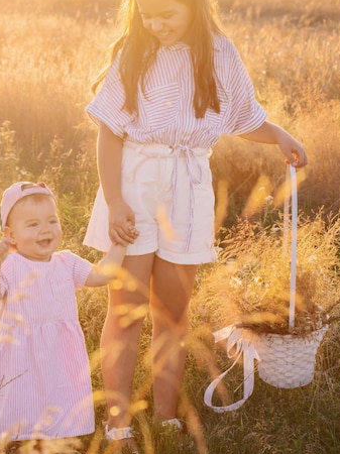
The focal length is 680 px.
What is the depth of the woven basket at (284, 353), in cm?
300.8
